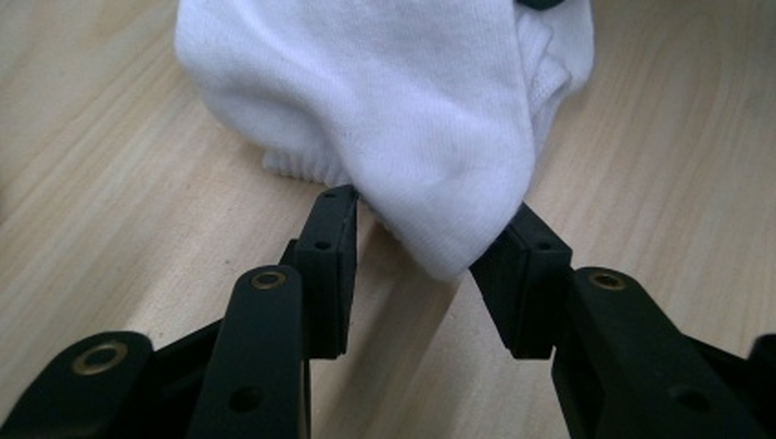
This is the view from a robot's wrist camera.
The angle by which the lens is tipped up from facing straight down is 16°.
